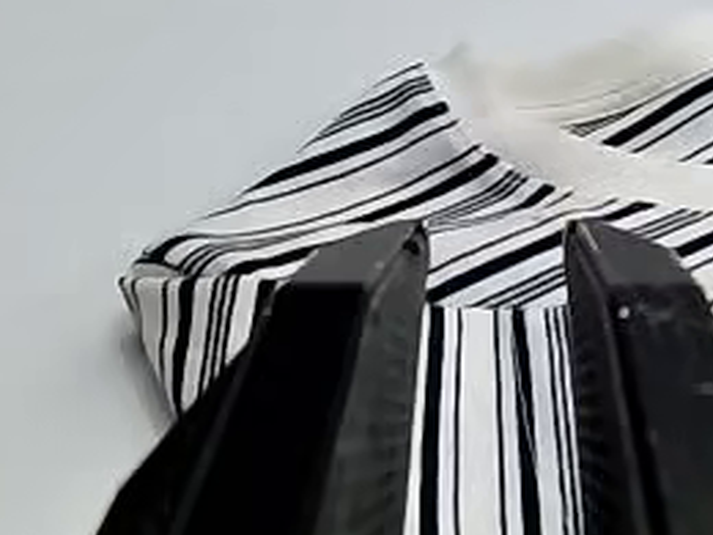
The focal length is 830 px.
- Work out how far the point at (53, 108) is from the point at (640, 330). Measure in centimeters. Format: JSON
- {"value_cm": 24.1}
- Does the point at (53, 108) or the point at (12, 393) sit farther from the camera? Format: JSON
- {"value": "point at (53, 108)"}
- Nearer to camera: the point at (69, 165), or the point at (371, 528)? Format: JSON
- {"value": "point at (371, 528)"}
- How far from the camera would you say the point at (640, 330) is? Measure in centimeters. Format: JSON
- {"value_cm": 6.8}
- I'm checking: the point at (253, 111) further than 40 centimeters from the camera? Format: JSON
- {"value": false}
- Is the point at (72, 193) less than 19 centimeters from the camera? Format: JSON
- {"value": false}
